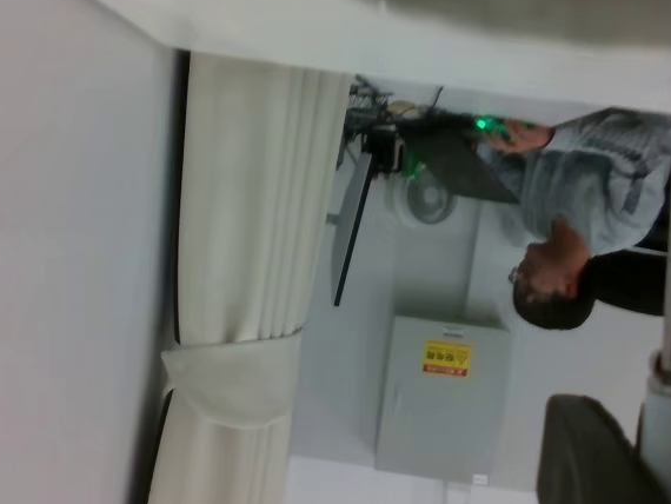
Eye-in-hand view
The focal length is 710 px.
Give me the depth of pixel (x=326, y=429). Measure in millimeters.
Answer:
Around 3372 mm.
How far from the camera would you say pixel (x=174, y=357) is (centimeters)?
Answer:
Around 89.2 cm.
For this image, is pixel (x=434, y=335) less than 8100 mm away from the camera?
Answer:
Yes.
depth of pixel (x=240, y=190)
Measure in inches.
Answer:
Around 33.4 in.
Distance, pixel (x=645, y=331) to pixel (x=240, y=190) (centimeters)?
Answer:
Around 288.2 cm.
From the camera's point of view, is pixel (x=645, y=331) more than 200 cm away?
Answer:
Yes.
